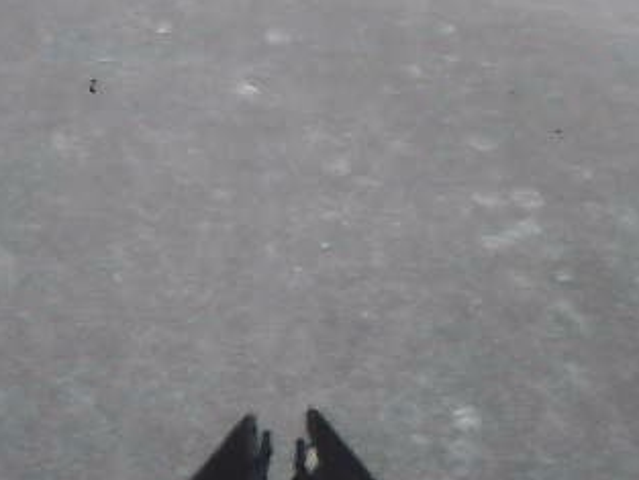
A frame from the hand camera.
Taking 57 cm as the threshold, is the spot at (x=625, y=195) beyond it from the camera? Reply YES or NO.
NO

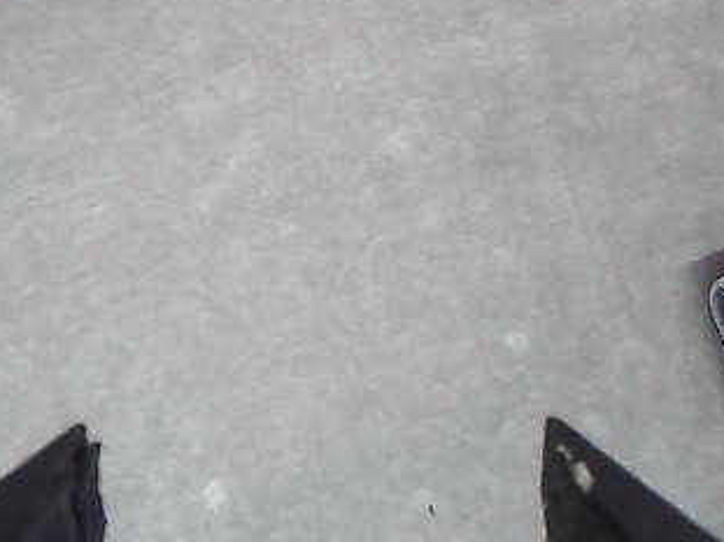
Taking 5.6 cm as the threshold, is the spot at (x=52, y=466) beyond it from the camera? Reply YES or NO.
YES

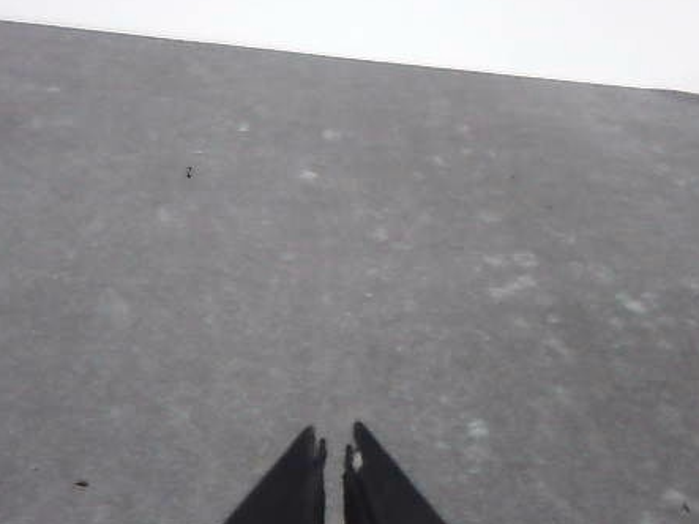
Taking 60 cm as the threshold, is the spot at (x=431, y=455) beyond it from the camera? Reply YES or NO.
NO

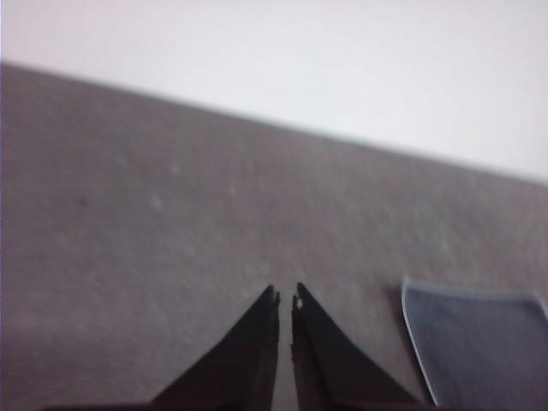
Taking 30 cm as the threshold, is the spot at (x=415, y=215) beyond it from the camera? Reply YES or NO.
YES

